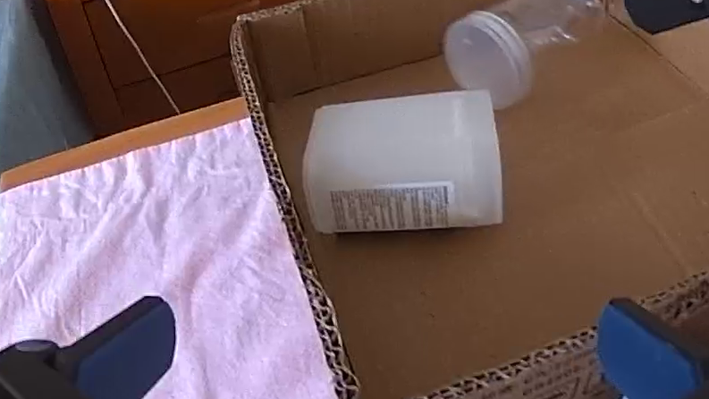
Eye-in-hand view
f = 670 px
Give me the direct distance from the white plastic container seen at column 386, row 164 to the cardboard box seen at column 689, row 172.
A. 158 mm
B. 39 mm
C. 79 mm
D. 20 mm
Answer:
A.
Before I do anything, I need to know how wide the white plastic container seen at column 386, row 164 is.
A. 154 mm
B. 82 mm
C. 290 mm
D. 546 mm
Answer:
B.
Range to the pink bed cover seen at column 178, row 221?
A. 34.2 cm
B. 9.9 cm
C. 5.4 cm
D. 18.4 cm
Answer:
A.
